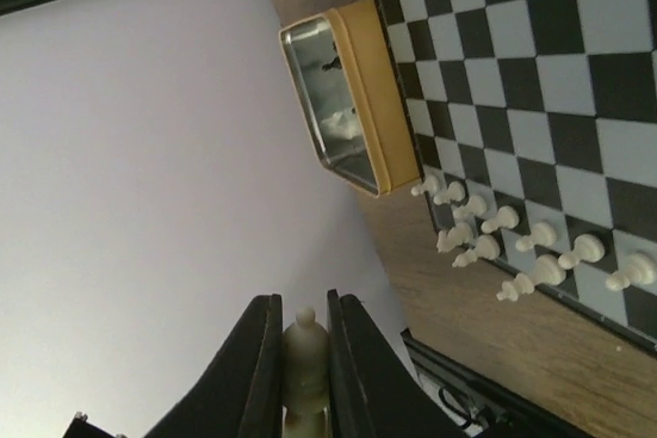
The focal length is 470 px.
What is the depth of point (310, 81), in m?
0.587
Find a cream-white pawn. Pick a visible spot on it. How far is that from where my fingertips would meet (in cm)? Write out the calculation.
Where the fingertips would meet: at (304, 322), depth ≈ 9.5 cm
Cream-white pawn: at (639, 272), depth ≈ 23.9 cm
Ahead = object depth - fingertip depth = 23.9 - 9.5 = 14.4 cm
Right of the fingertips ≈ 17.7 cm
Down from the fingertips ≈ 2.7 cm
Total distance = sqrt(ahead^2 + right^2 + down^2) = sqrt(14.4^2 + 17.7^2 + 2.7^2) = 23.0 cm
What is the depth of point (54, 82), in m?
0.733
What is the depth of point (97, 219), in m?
0.710
